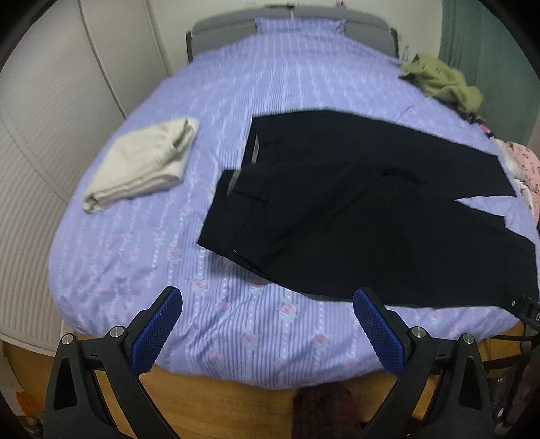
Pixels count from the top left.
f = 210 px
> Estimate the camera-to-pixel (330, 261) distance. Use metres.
Its depth is about 0.276 m.
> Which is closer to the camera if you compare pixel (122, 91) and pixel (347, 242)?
Looks like pixel (347, 242).
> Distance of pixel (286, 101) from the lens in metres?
Approximately 0.505 m.
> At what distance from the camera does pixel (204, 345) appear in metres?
Pixel (204, 345) sits about 0.260 m away.
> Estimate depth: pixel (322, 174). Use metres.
About 0.297 m.
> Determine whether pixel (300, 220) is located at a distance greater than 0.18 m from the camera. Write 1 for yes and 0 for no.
1
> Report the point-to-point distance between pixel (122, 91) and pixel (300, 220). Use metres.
~1.831 m
